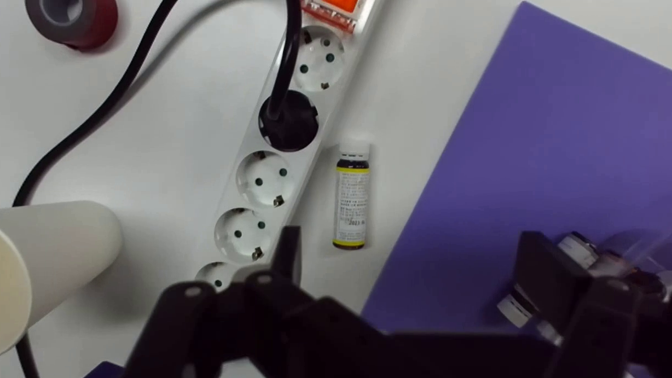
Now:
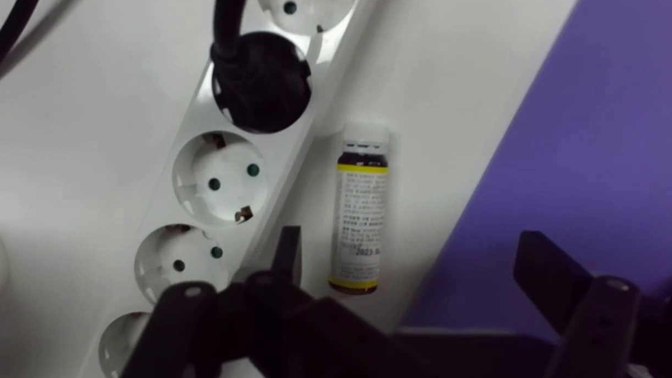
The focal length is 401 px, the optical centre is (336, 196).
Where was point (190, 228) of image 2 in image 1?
[245, 210]
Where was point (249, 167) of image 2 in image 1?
[281, 170]
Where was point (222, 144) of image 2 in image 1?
[263, 156]
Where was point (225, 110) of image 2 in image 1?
[266, 137]
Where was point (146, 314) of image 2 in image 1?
[219, 263]
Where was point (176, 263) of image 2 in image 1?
[236, 232]
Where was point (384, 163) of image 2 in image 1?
[366, 166]
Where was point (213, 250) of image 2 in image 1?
[259, 223]
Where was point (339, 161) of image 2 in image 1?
[337, 165]
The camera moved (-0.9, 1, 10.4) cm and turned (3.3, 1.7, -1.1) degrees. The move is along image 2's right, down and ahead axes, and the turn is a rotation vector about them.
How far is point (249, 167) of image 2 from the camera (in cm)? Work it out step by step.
Same point in image 1: (281, 170)
Lens distortion: small
Without the rotation = (281, 170) rotated by (-3.3, -1.7, 1.1) degrees = (269, 192)
Disparity in y = 192 - 167 = 25 px
Pixels from centre = 192 - 196 = -4 px
Depth = (focal length × move down - pixels from centre × move ahead) / disparity = (401 × 1 - (-4) × 10.4) / 25 = (401 - (-41.6)) / 25 = 442.6 / 25 = 17.7 cm
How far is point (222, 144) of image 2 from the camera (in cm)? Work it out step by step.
Same point in image 1: (263, 156)
Lens distortion: small
Without the rotation = (263, 156) rotated by (-3.3, -1.7, 1.1) degrees = (252, 178)
Disparity in y = 178 - 144 = 34 px
Pixels from centre = 178 - 196 = -18 px
Depth = (focal length × move down - pixels from centre × move ahead) / disparity = (401 × 1 - (-18) × 10.4) / 34 = (401 - (-187.2)) / 34 = 588.2 / 34 = 17.3 cm
